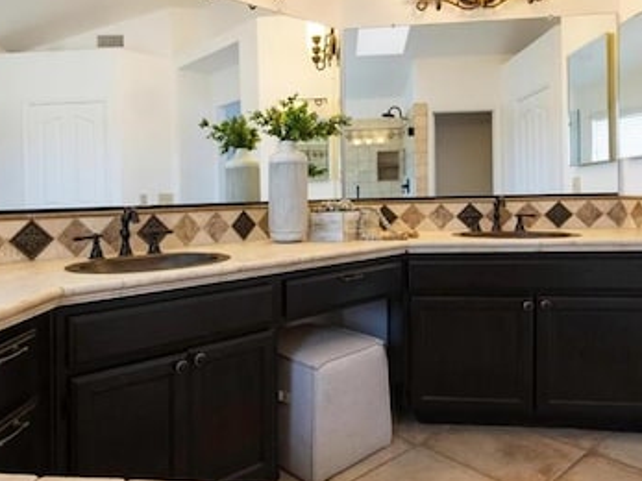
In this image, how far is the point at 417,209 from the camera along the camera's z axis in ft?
8.84

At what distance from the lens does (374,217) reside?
7.58 ft

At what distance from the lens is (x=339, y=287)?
6.13ft

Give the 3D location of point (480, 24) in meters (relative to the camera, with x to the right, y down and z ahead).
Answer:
(0.80, -1.13, 2.68)

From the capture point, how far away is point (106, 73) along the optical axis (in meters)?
1.74

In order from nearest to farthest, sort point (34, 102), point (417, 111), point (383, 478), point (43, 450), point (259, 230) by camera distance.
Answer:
point (43, 450), point (34, 102), point (383, 478), point (259, 230), point (417, 111)

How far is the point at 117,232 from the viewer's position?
70.2 inches

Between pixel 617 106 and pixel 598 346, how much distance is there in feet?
3.90

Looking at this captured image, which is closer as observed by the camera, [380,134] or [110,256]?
[110,256]

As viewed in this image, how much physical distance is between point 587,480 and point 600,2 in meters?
2.20

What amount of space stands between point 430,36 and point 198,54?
1.29 metres

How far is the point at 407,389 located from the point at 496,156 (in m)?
1.30

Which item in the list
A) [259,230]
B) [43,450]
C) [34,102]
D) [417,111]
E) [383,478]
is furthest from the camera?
[417,111]

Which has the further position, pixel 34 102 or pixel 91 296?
pixel 34 102

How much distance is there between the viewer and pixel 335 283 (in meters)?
1.85

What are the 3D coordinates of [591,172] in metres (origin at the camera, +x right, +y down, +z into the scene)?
(1.34, -0.36, 2.76)

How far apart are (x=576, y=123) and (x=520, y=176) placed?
378mm

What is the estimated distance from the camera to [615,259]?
221 cm

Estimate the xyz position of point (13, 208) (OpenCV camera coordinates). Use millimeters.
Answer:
(-1046, -109, 1545)

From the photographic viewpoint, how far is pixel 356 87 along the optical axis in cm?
262

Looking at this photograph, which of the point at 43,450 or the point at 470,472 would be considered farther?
the point at 470,472

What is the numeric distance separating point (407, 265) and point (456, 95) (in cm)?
107

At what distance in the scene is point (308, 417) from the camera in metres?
1.82
